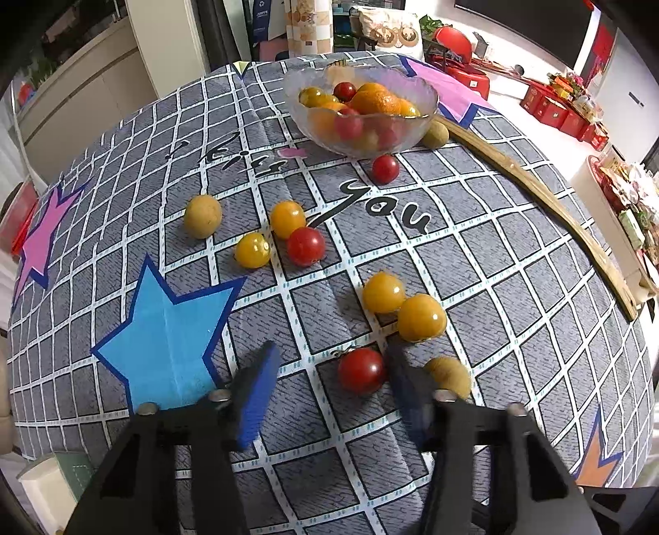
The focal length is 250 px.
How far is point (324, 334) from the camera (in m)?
0.13
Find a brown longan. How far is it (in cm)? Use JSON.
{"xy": [450, 375], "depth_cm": 9.8}
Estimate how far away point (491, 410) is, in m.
0.07
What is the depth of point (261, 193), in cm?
16.7
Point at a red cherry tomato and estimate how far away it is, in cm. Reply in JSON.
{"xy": [361, 371], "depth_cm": 10.5}
